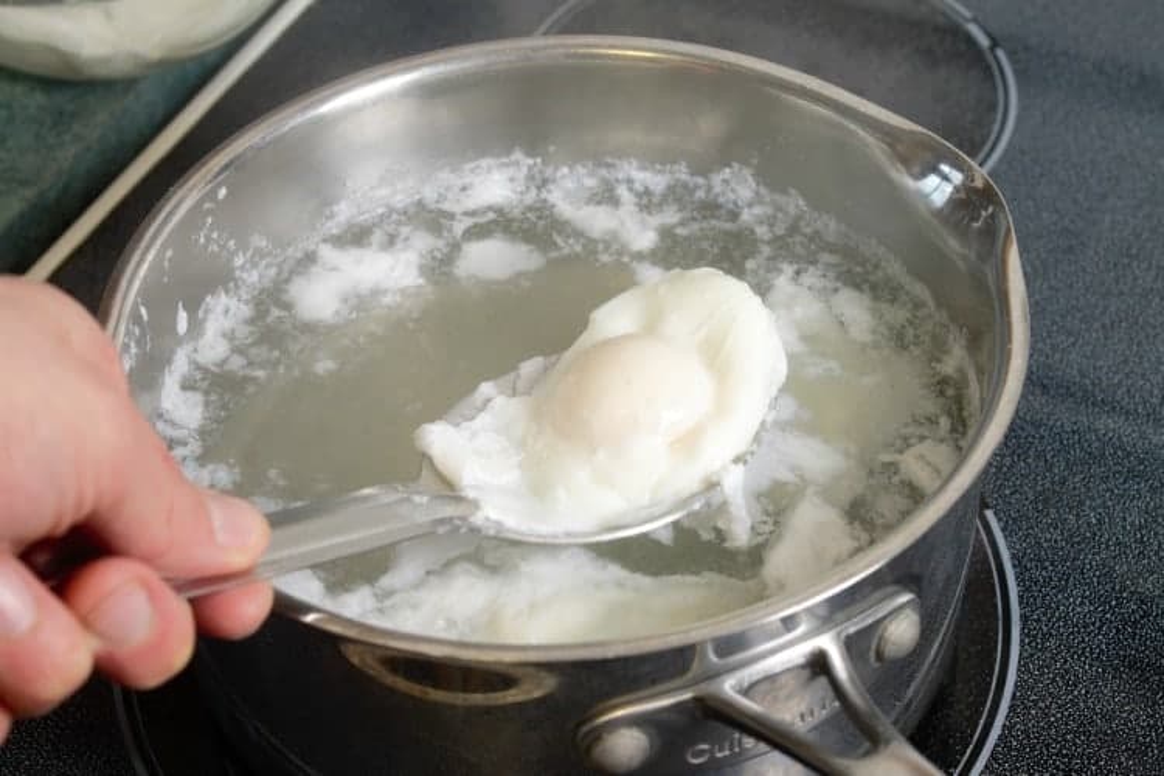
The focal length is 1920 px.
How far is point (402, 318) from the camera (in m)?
0.462
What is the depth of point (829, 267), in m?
0.463
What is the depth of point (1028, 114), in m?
0.550
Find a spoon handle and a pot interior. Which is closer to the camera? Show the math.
Spoon handle: at (294, 536), depth: about 34.8 cm
Pot interior: at (519, 269), depth: about 47.2 cm
Compare the depths: 34.8 < 47.2
Closer to the camera: spoon handle
